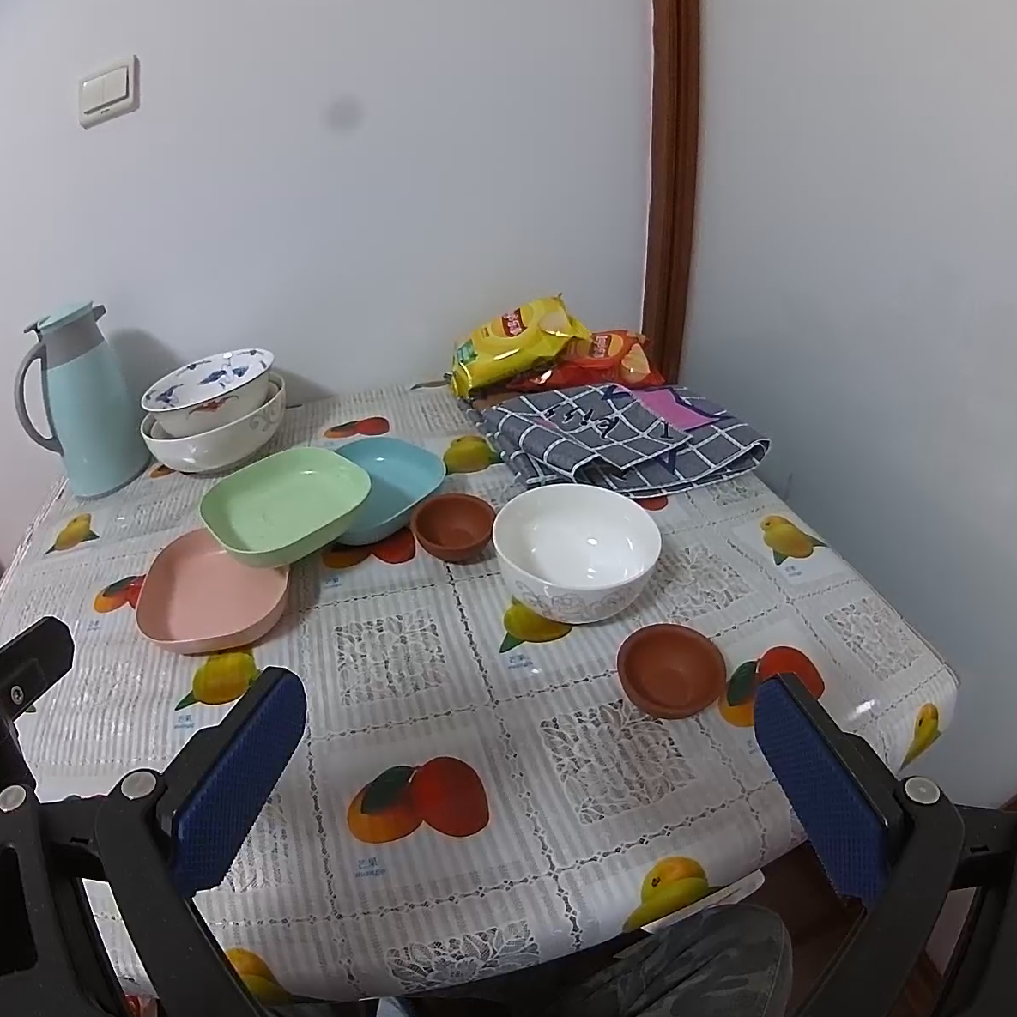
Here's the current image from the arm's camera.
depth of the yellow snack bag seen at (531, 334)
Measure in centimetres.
64 cm.
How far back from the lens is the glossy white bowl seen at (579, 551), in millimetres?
433 mm.
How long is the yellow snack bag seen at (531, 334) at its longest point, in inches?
7 in.
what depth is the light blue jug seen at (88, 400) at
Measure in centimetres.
46 cm.
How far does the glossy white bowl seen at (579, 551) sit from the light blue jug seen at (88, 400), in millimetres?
601 mm.
